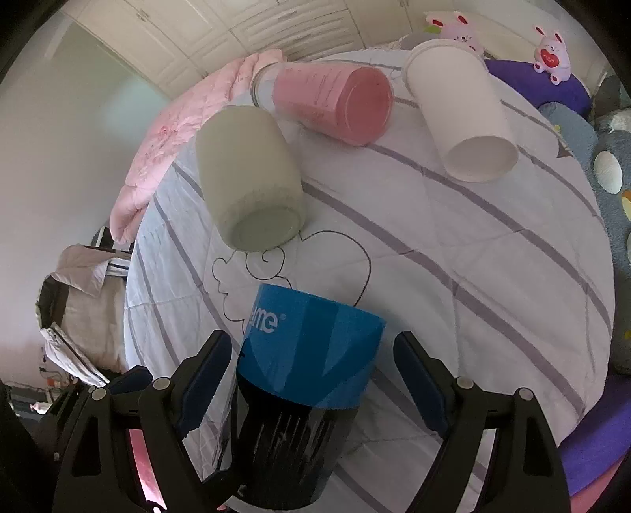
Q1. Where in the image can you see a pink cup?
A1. [335, 103]

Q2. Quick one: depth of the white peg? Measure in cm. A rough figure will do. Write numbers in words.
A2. not in the image

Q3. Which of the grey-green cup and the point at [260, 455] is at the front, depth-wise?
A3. the point at [260, 455]

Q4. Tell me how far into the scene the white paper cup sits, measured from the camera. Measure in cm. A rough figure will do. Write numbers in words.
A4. nine centimetres

